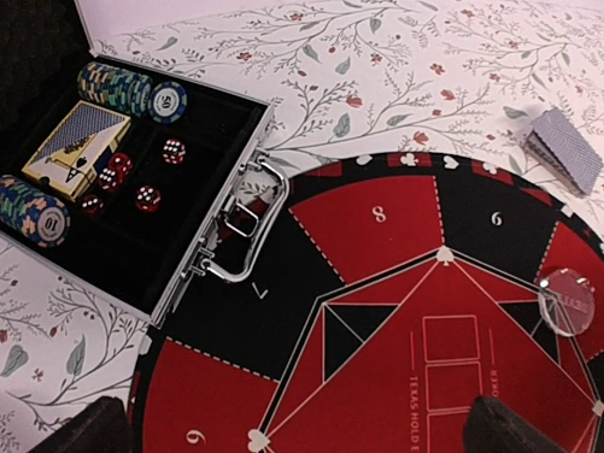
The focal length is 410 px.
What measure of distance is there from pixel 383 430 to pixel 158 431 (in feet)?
0.52

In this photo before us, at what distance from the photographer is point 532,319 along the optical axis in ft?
0.99

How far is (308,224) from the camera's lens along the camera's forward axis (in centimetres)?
32.6

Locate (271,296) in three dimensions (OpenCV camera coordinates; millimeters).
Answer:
(-22, 52, 300)

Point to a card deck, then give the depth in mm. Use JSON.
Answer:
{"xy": [564, 149], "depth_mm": 351}

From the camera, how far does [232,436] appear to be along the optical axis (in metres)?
0.26

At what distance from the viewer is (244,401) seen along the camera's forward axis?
0.27 m

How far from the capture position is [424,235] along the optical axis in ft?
1.08

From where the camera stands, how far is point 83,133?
32.1 cm

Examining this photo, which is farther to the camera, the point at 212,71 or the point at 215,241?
the point at 212,71

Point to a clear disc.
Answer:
(567,300)

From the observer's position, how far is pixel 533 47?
458mm

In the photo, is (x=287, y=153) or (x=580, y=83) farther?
(x=580, y=83)

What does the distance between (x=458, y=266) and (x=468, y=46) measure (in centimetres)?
29.1

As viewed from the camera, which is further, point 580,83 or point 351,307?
point 580,83

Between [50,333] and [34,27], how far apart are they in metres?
0.26

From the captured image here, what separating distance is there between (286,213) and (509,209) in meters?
0.20

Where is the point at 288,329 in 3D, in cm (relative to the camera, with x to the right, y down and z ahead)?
(-0.9, 7.4, 29.1)

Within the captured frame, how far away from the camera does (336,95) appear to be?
1.275ft
